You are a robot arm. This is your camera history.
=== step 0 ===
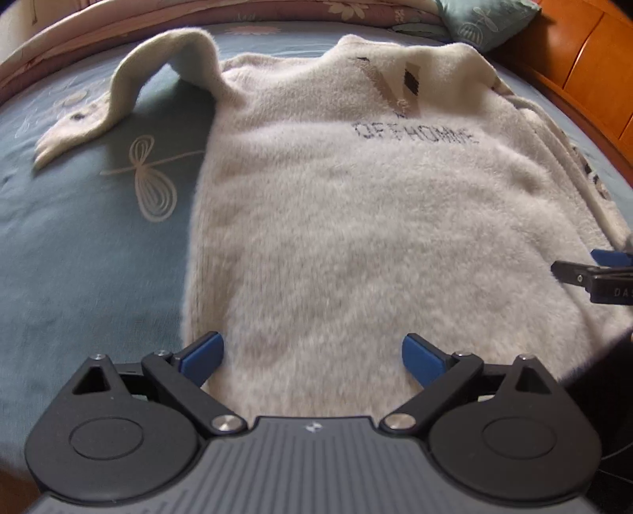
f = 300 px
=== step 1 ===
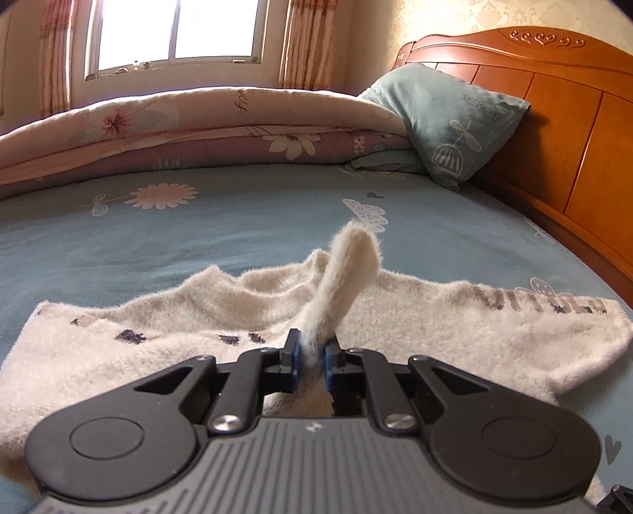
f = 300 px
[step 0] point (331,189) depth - 21.4 centimeters.
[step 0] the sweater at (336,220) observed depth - 19.7 centimeters.
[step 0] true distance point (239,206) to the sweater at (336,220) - 6.7 centimeters.
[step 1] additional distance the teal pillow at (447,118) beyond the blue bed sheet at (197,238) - 31.5 centimeters.
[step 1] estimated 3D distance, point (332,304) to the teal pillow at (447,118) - 82.0 centimeters.
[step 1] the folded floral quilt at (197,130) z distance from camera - 65.0 centimeters.
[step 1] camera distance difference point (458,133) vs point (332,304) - 55.2 centimeters.
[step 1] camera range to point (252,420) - 6.5 centimeters.
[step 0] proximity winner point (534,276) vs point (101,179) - Point (534,276).
